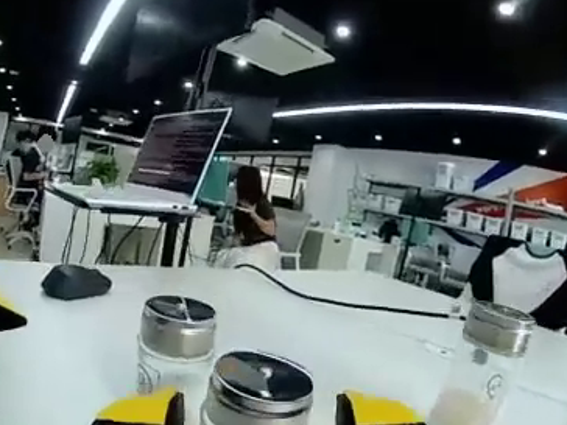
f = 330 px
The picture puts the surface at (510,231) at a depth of 3.9 m.
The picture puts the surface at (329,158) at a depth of 6.1 m.
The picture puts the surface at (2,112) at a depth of 4.7 m.
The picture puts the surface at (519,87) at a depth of 2.9 m.
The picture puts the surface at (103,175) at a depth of 2.8 m.
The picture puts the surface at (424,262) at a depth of 4.2 m.
